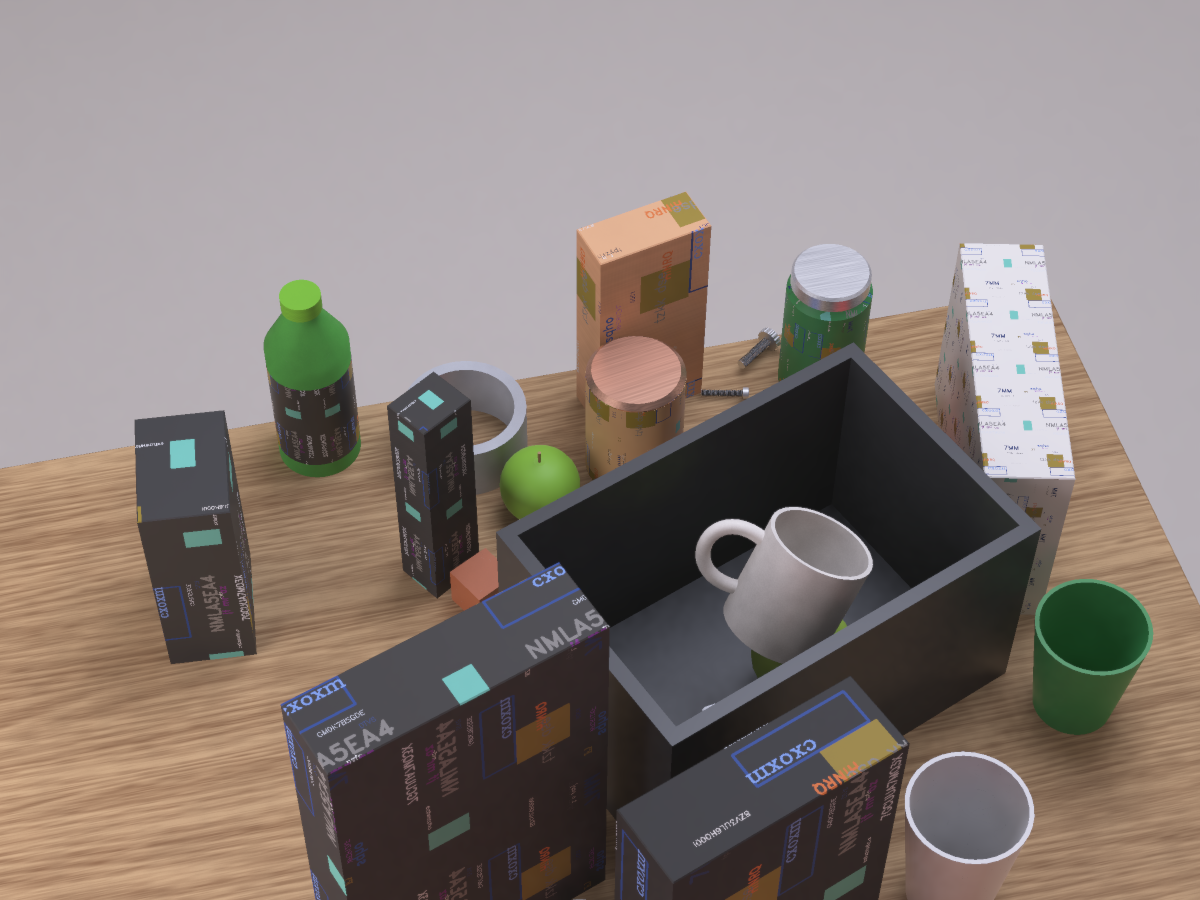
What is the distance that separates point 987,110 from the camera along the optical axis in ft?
9.976

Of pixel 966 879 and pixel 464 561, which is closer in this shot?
pixel 966 879

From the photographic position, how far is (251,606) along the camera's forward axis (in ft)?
5.542

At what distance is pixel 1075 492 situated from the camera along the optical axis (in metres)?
1.792

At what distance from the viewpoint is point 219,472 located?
1.584m

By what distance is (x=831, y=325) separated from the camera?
1.761 m

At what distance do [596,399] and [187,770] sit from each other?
392 mm

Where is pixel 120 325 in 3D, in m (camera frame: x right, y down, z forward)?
(-0.569, -0.148, 2.793)

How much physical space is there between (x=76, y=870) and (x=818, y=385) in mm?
606

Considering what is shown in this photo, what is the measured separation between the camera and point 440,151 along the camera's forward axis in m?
2.986

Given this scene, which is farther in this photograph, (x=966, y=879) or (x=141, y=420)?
(x=141, y=420)

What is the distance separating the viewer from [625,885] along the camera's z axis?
1.415 meters

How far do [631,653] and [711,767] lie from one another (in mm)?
314

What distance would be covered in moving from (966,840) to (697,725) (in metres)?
0.236

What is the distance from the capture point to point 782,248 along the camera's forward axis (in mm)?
2881

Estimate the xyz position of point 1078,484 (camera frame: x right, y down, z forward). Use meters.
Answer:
(0.366, 0.026, 1.797)

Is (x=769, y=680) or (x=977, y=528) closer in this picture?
(x=769, y=680)
